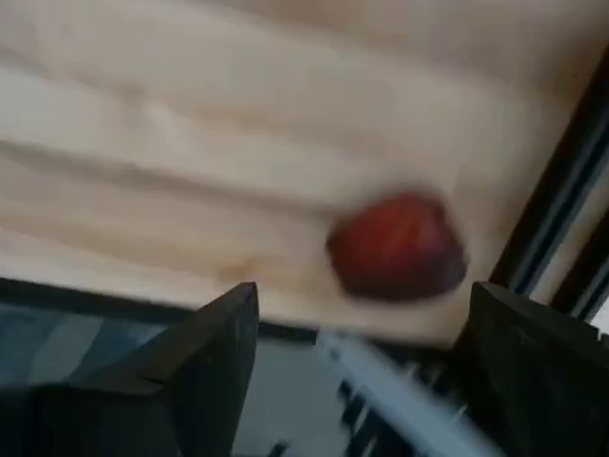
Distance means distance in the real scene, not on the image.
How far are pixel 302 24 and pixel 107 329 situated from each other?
242mm

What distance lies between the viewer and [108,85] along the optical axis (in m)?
0.22

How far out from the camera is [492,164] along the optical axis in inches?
9.53

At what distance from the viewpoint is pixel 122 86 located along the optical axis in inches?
8.68

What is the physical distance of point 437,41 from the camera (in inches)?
8.21

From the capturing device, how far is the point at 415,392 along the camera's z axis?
260 mm

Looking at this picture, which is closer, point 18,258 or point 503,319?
point 503,319

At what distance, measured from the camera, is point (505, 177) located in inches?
9.68

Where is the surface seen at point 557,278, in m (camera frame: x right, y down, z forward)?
(0.178, 0.035, 0.277)

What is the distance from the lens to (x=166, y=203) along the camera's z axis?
0.835ft

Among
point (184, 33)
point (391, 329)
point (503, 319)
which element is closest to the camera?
point (503, 319)

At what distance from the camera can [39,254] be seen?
0.27 metres

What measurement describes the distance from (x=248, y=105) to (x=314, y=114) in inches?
1.41

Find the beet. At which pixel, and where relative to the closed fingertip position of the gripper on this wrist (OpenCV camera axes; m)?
[396, 245], offset (0.033, -0.009, 0.120)

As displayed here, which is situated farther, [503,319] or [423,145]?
[423,145]

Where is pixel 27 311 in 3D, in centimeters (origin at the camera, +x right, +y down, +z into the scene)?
(-18.8, 5.7, 29.3)

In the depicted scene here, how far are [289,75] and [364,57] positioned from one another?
1.58 inches

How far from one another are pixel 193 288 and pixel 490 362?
0.744ft
